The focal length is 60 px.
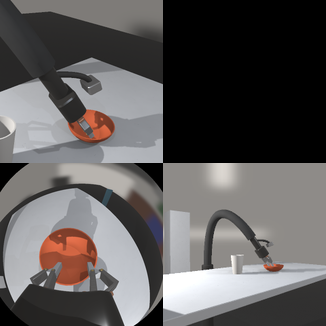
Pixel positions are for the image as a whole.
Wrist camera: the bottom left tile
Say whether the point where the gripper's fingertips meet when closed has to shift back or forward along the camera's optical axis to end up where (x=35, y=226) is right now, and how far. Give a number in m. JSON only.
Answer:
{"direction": "forward", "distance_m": 0.065}

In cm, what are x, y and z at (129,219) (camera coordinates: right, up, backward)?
(172.4, 89.6, -155.3)

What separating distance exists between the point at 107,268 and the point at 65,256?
12.4 cm

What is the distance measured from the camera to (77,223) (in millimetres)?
205

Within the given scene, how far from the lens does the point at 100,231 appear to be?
0.659 ft

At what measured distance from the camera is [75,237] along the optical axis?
16.3 cm

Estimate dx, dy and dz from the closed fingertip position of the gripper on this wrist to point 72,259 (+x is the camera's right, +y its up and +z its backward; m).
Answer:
(-0.008, 0.005, -0.033)

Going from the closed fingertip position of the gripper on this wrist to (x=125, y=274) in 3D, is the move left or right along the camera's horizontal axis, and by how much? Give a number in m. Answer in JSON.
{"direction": "right", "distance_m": 0.167}

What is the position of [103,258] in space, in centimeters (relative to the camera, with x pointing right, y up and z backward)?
(6.5, -4.1, -16.6)

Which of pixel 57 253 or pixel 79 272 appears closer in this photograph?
pixel 79 272

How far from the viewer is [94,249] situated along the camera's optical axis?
135 millimetres

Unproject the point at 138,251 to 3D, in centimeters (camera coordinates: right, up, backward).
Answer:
(27.0, -3.5, -18.9)

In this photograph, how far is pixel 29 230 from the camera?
0.578 ft

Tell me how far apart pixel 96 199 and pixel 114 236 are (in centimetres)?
231.7

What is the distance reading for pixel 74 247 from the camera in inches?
6.51

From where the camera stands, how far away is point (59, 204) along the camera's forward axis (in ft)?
0.80

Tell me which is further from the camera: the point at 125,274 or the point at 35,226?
the point at 35,226

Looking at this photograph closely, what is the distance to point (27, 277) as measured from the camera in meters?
0.12

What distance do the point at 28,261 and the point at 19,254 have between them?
6.9 cm

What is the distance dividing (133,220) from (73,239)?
2676 mm

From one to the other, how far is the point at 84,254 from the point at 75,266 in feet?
0.13

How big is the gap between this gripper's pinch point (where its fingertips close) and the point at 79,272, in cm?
2.9

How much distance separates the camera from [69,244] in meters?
0.17

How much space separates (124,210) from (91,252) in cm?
280.8

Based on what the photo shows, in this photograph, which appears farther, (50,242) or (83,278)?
(50,242)

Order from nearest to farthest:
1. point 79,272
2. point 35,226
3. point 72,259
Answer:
point 79,272 < point 72,259 < point 35,226

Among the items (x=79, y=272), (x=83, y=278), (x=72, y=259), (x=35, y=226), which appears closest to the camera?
(x=83, y=278)
